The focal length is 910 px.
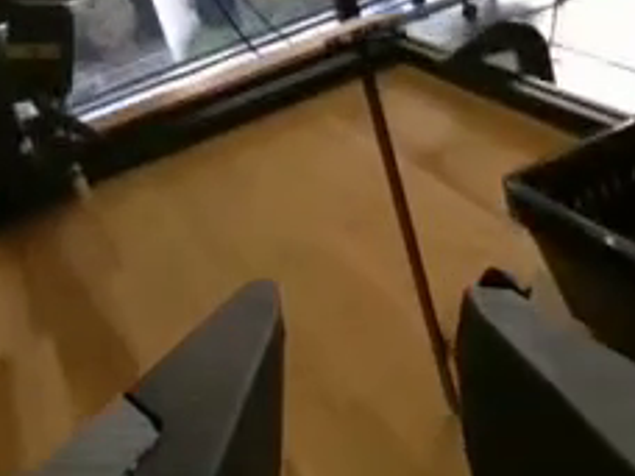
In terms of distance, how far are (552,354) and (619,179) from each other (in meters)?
0.295

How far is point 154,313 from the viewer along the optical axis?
545 mm

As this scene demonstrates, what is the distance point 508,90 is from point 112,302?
1.086 feet

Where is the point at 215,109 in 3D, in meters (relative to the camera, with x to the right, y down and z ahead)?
(-0.091, -0.115, 0.800)

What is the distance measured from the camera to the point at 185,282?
0.570 meters

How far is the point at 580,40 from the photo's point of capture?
10.834 ft

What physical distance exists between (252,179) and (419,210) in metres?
0.159

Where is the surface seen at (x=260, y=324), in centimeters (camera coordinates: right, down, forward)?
(-0.6, 0.8, 9.1)

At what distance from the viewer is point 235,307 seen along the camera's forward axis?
97 millimetres

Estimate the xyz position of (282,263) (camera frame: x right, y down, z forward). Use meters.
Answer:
(-0.022, 0.014, 0.559)

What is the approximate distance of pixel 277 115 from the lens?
79.0cm

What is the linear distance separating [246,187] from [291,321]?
19.6 cm

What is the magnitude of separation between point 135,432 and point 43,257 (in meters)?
0.617

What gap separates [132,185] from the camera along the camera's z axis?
74.0 cm

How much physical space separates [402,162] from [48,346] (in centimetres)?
26.7

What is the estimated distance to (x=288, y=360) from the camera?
1.532 feet

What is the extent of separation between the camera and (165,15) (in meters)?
3.769

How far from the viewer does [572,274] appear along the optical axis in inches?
13.11
